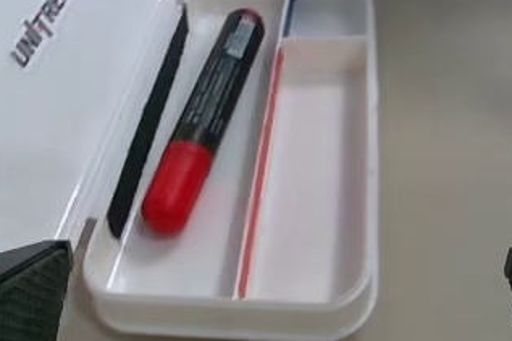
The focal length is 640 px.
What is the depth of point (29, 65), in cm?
20.2
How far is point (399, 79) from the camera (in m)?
0.247
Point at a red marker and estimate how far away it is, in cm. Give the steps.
Position in the image: (186, 162)
Edges: (182, 112), (226, 130)
Apparent size = √((226 − 182)² + (130 − 112)²) = 48 px
True size ≈ 1.7 cm
Depth = focal length × true size / apparent size = 640 × 1.7 / 48 = 22.7 cm
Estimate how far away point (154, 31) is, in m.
0.258
